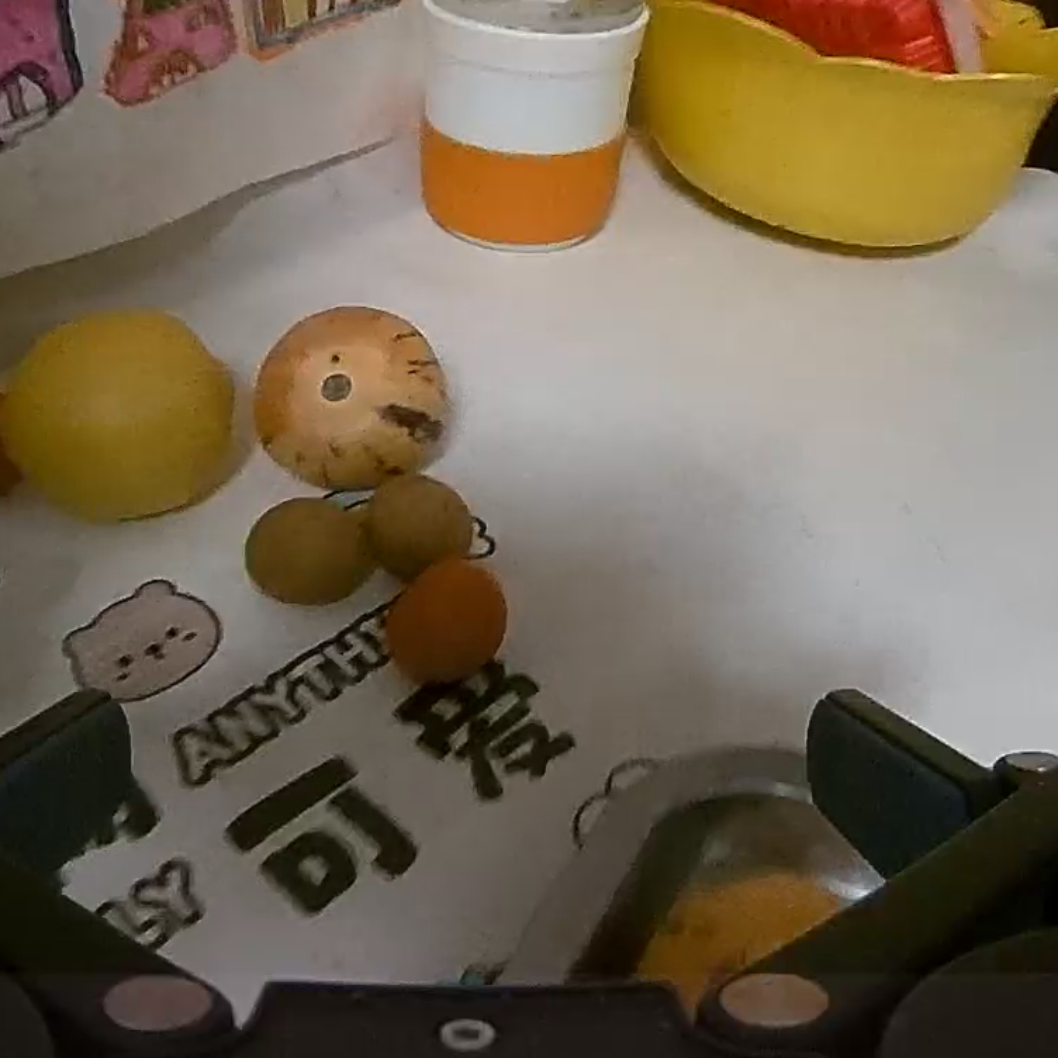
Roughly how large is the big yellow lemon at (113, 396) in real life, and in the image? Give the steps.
Actual span ≈ 5.6 cm
Edge pixels: (91, 315), (147, 517)
Apparent span = √((147 − 91)² + (517 − 315)²) = 210 px
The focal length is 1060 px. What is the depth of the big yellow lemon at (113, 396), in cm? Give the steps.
Depth = focal length × actual span / apparent span = 1060 × 5.6 / 210 = 28.3 cm
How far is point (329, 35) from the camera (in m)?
0.360
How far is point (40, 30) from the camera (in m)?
0.277
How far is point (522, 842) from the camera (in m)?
0.215
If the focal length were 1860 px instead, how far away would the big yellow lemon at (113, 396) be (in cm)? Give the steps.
Depth = focal length × actual span / apparent span = 1860 × 5.6 / 210 = 49.6 cm
